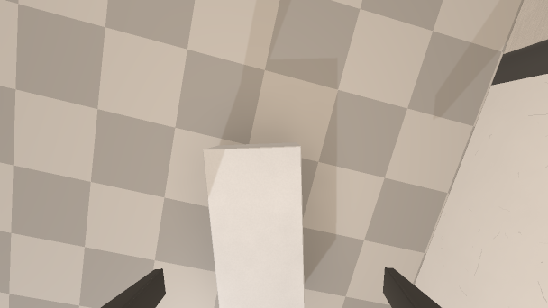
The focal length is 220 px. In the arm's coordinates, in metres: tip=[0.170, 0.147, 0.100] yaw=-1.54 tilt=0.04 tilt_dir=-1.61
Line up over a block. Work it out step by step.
Block: pixel (257, 235)
Where the gripper would land: (274, 256)
Gap right in the image ≈ -0.010 m
Gap up in the image ≈ 0.013 m
Image right, in the arm's axes = (cos(yaw), sin(yaw)) = (cos(-1.54), sin(-1.54)) = (0.031, -1.000)
Image up, in the arm's axes = (-sin(yaw), cos(yaw)) = (1.000, 0.031)
Move = gap right × image right + gap up × image up = -0.010 × (0.031, -1.000) + 0.013 × (1.000, 0.031) = (0.013, 0.010) m
New position = tip + move = (0.170, 0.147) + (0.013, 0.010) = (0.183, 0.157) m
Length of the move = √(0.013² + 0.010²) = 0.016 m
Already lined up (within 0.02 m)? 0.016 < 0.02, so yes
